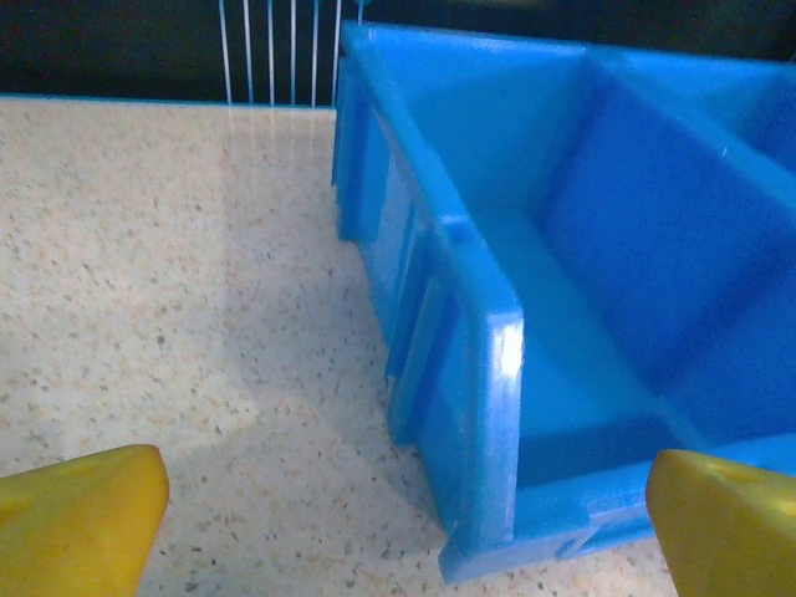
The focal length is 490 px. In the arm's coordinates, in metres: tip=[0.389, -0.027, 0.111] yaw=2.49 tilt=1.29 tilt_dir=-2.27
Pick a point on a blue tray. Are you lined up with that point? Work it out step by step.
Blue tray: at (567, 214)
Where the gripper would land if it went straight down: below the image
Error right in the image ≈ 0.112 m
Error up in the image ≈ 0.215 m
Image right, in the arm's axes = (cos(yaw), sin(yaw)) = (cos(2.49), sin(2.49)) = (-0.795, 0.606)
Image up, in the arm's axes = (-sin(yaw), cos(yaw)) = (-0.606, -0.795)
Move = error right × image right + error up × image up = 0.112 × (-0.795, 0.606) + 0.215 × (-0.606, -0.795) = (-0.219, -0.103) m
Goal = tip + move = (0.389, -0.027) + (-0.219, -0.103) = (0.170, -0.130) m
Distance to move = √((-0.219)² + (-0.103)²) = 0.242 m
Lined up (within 0.02 m)? 0.242 ≥ 0.02, so no
